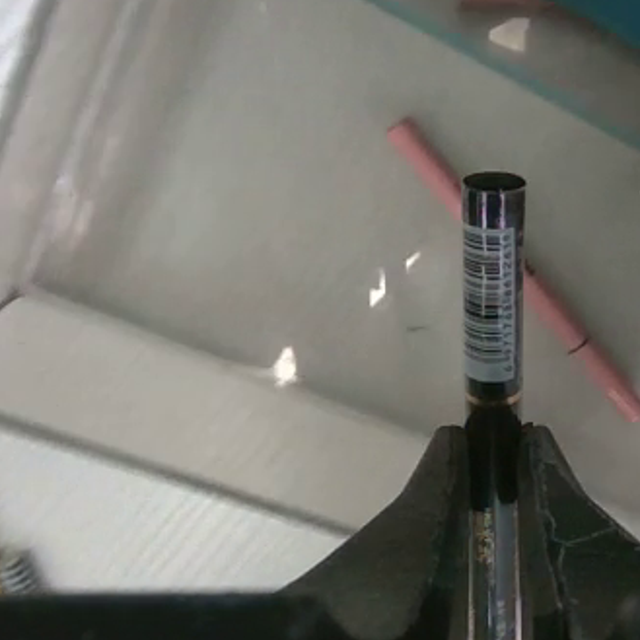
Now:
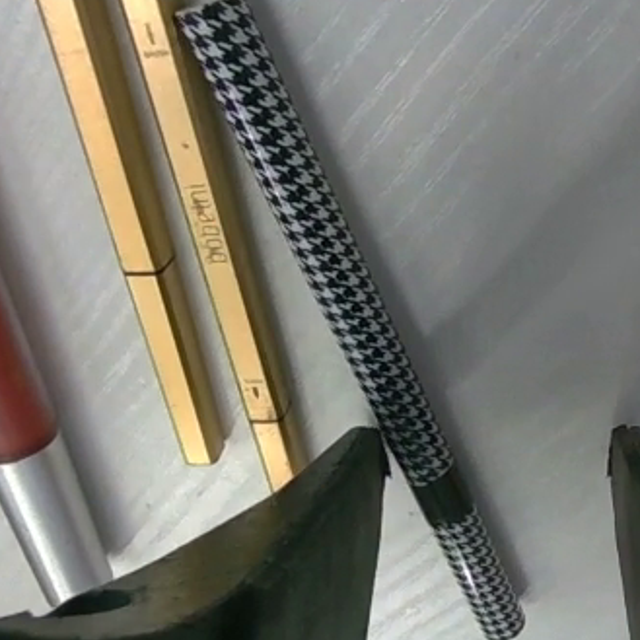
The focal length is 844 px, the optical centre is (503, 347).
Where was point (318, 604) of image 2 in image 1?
on the gripper
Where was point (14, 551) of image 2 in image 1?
out of view
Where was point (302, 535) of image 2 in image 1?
on the gripper
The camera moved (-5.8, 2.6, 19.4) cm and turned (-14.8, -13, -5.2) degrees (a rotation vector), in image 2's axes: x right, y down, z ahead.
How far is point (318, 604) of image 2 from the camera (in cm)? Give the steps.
Match in image 1: it moves with the camera, so can't triangulate
Estimated depth: about 9.6 cm
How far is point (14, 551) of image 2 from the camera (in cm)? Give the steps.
Match in image 1: out of view, so can't triangulate
Estimated depth: about 17.5 cm
